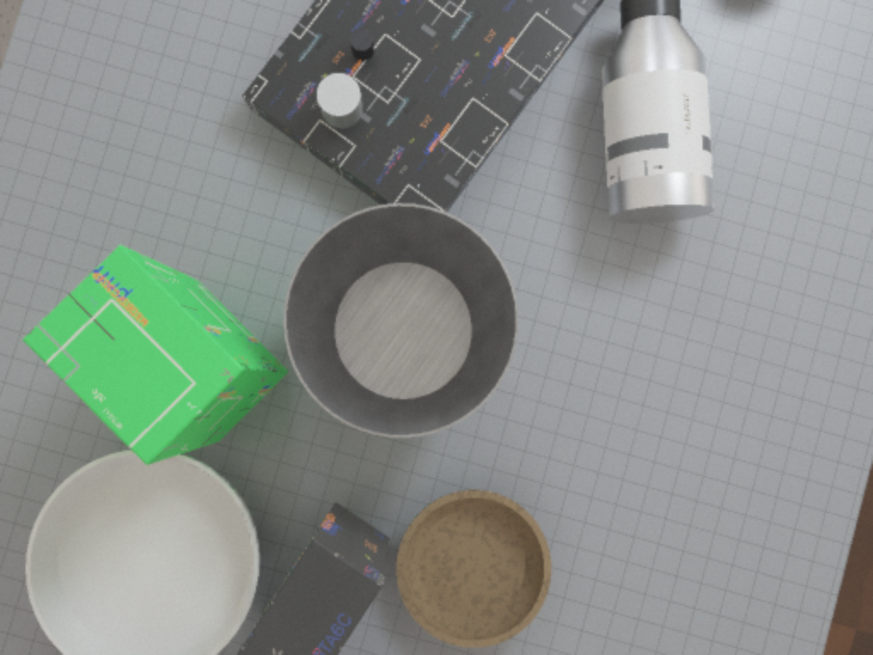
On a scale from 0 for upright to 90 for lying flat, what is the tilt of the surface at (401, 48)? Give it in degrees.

90

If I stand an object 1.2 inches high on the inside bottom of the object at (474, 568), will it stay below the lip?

No

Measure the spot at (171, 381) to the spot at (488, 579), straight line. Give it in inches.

8.1

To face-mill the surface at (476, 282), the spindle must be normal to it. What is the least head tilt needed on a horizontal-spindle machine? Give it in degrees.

10

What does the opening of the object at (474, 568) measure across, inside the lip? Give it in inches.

2.8

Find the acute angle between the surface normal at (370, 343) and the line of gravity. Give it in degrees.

0

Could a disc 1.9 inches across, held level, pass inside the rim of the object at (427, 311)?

Yes

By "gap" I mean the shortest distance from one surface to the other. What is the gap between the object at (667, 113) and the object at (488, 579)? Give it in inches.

5.9

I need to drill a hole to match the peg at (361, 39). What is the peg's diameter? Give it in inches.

0.4

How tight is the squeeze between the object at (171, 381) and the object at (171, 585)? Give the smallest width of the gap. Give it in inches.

0.4

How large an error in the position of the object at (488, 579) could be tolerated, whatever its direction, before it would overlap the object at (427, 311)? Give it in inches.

1.8

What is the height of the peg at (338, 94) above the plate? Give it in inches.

0.9

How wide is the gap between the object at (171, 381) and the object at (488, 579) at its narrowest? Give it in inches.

3.9

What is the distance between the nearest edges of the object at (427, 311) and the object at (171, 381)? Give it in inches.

0.5

